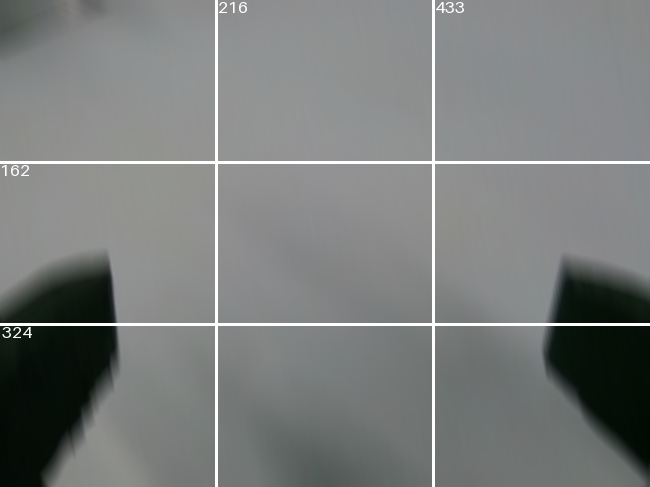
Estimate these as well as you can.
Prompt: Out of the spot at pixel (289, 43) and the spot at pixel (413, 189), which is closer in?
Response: the spot at pixel (413, 189)

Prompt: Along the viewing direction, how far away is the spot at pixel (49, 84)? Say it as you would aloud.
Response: twenty-six centimetres

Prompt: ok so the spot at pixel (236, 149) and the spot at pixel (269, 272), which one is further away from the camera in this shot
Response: the spot at pixel (236, 149)

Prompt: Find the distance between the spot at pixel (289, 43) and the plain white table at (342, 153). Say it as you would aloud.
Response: eleven centimetres

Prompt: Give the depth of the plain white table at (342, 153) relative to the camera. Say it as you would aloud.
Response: twenty-two centimetres

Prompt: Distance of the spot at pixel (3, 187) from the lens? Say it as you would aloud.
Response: twenty-one centimetres

